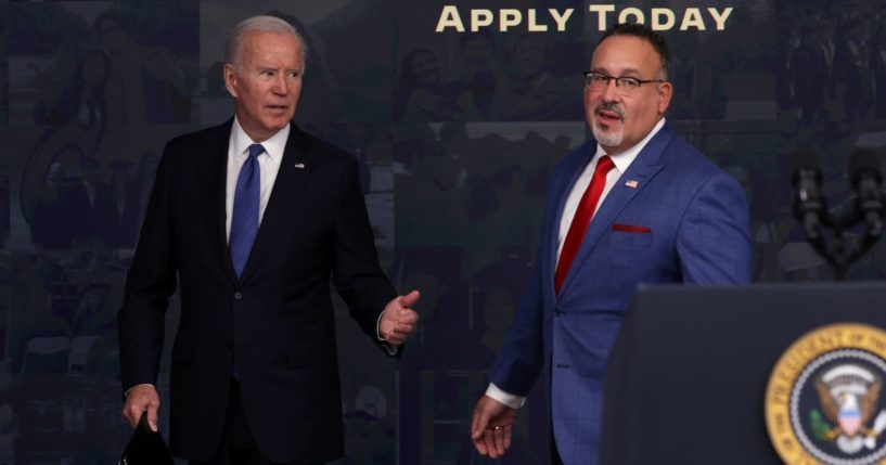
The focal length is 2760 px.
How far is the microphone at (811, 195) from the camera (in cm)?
435.0
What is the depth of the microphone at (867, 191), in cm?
427.5
